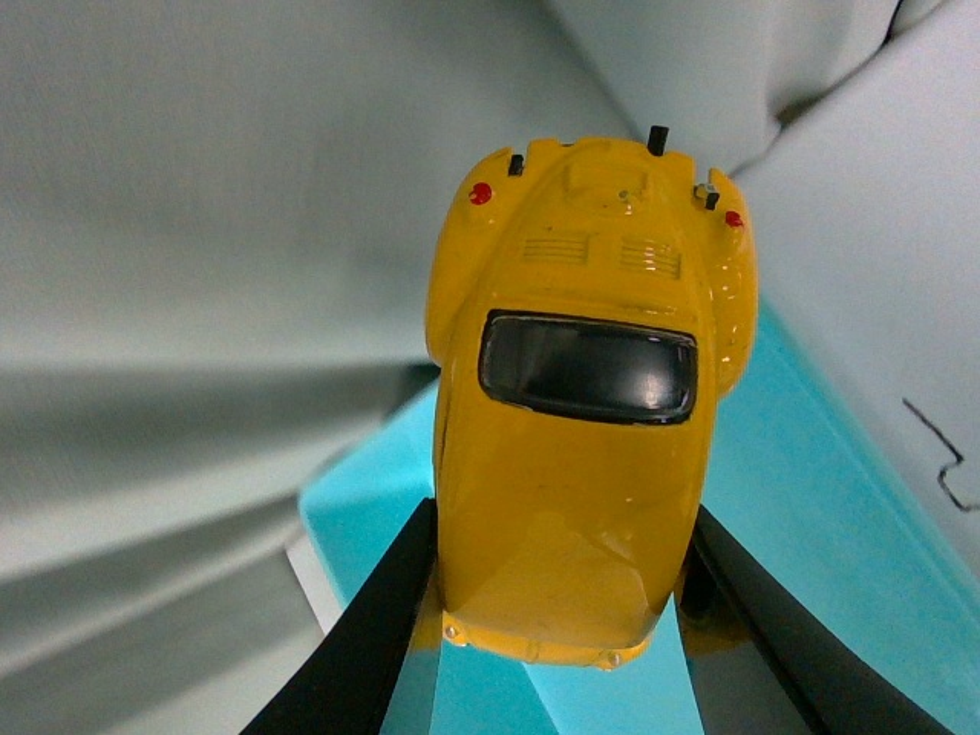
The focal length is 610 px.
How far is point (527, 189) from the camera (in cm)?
8.2
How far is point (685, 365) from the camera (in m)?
0.074
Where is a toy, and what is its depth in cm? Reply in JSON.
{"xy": [590, 397], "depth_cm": 7.4}
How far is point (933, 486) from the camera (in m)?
0.267
